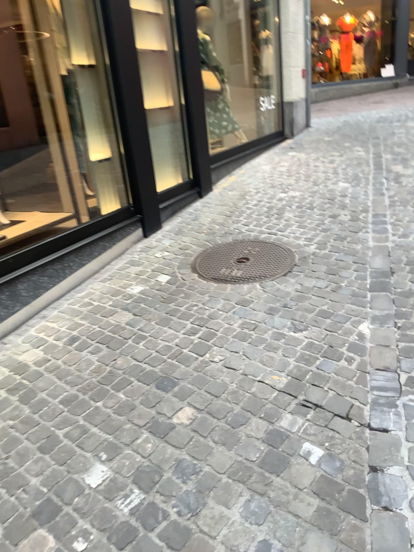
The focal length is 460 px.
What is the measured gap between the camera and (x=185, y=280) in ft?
10.4

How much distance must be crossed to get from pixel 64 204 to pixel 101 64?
1.19 meters

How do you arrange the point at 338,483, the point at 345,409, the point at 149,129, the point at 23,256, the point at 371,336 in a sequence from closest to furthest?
1. the point at 338,483
2. the point at 345,409
3. the point at 371,336
4. the point at 23,256
5. the point at 149,129

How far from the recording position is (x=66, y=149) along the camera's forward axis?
3961 millimetres

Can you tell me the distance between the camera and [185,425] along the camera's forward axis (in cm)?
193

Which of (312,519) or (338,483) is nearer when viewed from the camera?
(312,519)

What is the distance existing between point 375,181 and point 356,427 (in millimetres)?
3403

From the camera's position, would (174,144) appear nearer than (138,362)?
No

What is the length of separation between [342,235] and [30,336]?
2371 millimetres

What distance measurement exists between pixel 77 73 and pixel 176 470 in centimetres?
327

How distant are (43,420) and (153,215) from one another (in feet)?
7.12

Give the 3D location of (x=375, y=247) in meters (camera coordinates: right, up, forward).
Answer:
(1.21, 0.16, 3.28)

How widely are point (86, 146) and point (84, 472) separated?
9.50ft

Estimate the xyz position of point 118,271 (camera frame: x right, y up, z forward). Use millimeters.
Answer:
(-646, -13, 3379)

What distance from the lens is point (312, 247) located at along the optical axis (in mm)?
3430

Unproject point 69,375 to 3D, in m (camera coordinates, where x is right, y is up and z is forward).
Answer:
(-0.69, -0.53, 2.32)

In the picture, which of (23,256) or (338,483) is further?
(23,256)

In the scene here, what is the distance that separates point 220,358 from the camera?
231cm

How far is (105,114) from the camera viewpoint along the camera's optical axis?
372cm

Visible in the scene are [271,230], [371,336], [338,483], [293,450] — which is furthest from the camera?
[271,230]

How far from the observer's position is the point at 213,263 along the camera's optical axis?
11.0ft

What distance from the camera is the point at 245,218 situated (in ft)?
13.5

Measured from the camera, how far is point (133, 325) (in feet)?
8.77
